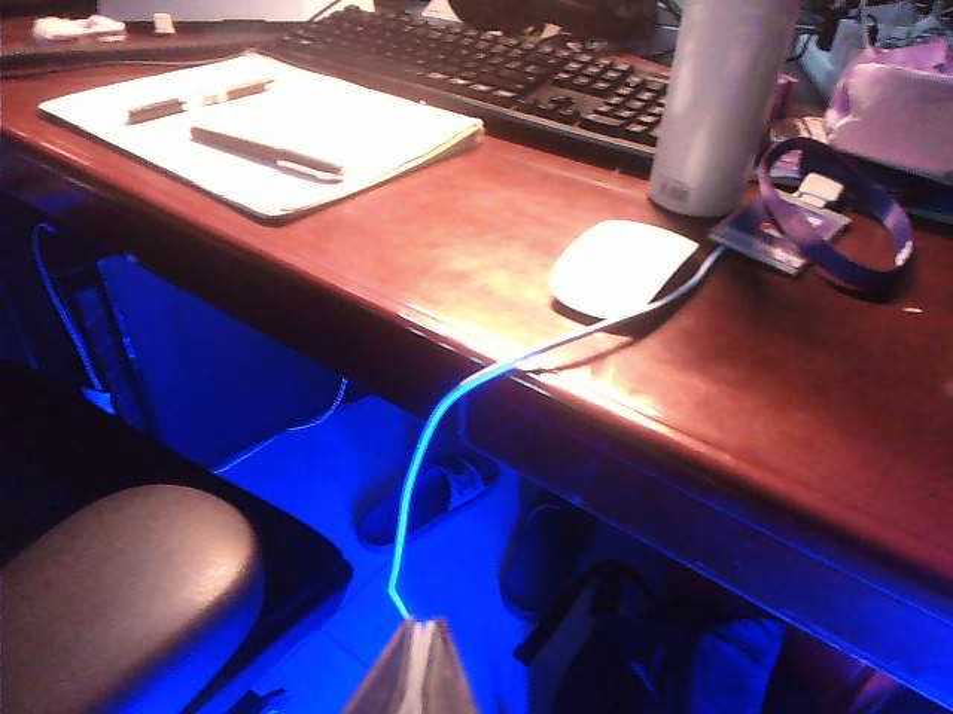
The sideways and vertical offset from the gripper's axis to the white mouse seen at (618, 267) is 7.9 cm to the right and 6.0 cm down.
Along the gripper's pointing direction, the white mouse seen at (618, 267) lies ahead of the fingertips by 29.4 cm.
